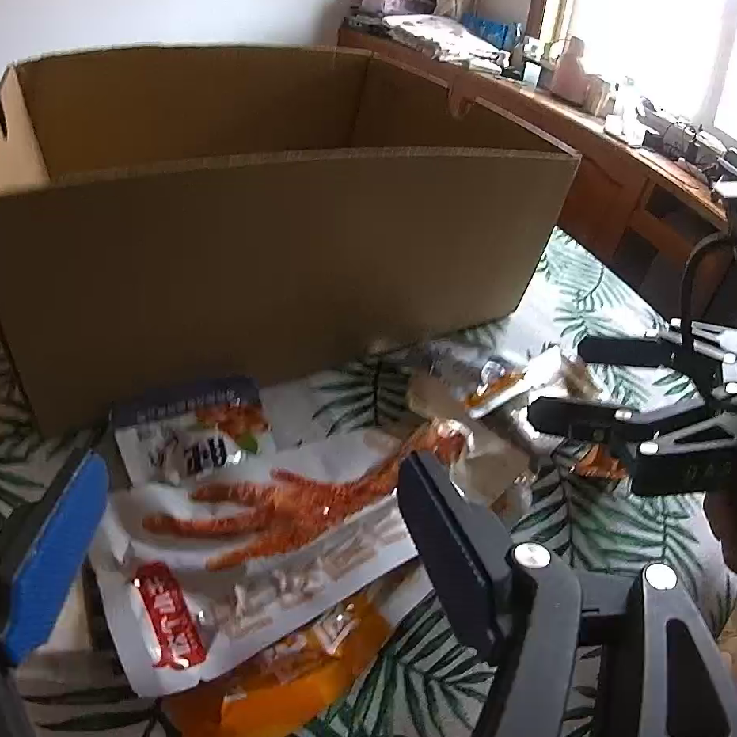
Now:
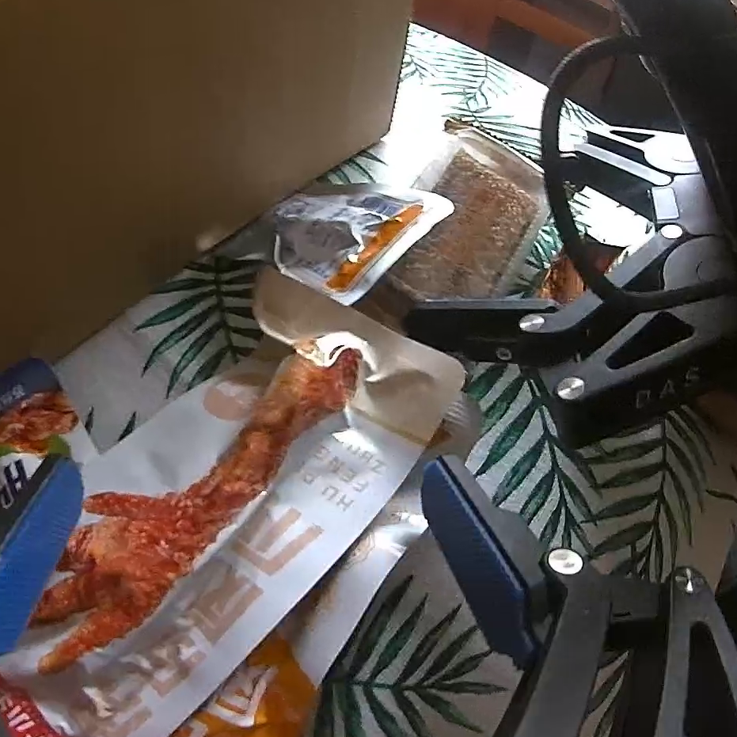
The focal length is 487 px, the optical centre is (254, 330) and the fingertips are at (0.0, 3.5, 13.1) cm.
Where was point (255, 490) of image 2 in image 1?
[390, 492]
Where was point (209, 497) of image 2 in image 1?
[359, 489]
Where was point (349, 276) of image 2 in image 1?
[475, 402]
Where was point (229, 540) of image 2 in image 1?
[368, 515]
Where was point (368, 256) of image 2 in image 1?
[488, 393]
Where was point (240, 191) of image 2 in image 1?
[404, 318]
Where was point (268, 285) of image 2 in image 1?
[418, 381]
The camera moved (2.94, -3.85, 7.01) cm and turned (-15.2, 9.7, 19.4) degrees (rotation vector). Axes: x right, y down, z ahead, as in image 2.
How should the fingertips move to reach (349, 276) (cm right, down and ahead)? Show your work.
Same point in image 1: (475, 402)
Lens distortion: significant, but it mostly cancels in the depth
Without the rotation = (475, 402) rotated by (15.2, -9.7, -19.4) degrees = (375, 213)
Disparity in y = 213 - 276 = -63 px
Pixels from centre = 213 - 330 = -117 px
Depth = (focal length · move down - pixels from centre · move ahead) / disparity = (487 · (-3.85) - (-117) · 7.01) / (-63) = (-1874.95 - (-820.17)) / (-63) = -1054.78 / (-63) = 16.7 cm
Right of the camera = (x - centre x) · depth / focal length = (349 - 254) · 16.7 / 487 = 3.3 cm
Down from the camera = (y - centre y) · depth / focal length = (276 - 330) · 16.7 / 487 = -1.9 cm
Offset = (right, down, depth) - fingertips = (3.3, -1.9, 16.7) - (0.0, 3.5, 13.1) = (3.3, -5.4, 3.6) cm
Would closing now pinch that exact spot? no
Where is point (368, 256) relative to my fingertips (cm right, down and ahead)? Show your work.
Same point in image 1: (488, 393)
Lens distortion: significant, but it mostly cancels in the depth
Without the rotation = (488, 393) rotated by (15.2, -9.7, -19.4) degrees = (384, 201)
Disparity in y = 201 - 256 = -55 px
Pixels from centre = 201 - 330 = -129 px
Depth = (focal length · move down - pixels from centre · move ahead) / disparity = (487 · (-3.85) - (-129) · 7.01) / (-55) = (-1874.95 - (-904.29)) / (-55) = -970.66 / (-55) = 17.6 cm
Right of the camera = (x - centre x) · depth / focal length = (368 - 254) · 17.6 / 487 = 4.1 cm
Down from the camera = (y - centre y) · depth / focal length = (256 - 330) · 17.6 / 487 = -2.7 cm
Offset = (right, down, depth) - fingertips = (4.1, -2.7, 17.6) - (0.0, 3.5, 13.1) = (4.1, -6.2, 4.5) cm
Would closing now pinch that exact spot? no
